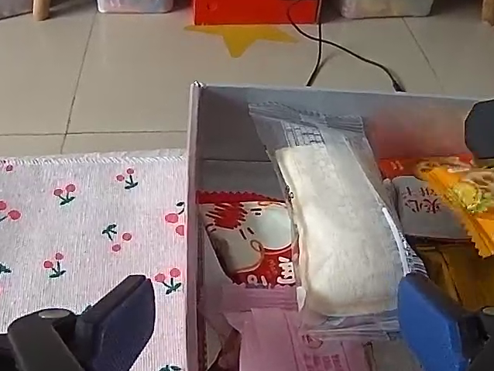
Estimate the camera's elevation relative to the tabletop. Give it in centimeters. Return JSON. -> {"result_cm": 19.3}
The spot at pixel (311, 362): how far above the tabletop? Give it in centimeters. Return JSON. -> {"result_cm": 5.1}
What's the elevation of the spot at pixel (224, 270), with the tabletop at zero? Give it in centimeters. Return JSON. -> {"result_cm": 3.2}
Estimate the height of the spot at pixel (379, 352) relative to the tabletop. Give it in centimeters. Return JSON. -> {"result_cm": 3.1}
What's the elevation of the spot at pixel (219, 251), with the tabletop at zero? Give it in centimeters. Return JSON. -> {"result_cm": 3.2}
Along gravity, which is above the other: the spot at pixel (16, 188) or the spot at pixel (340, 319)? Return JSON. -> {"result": "spot at pixel (340, 319)"}
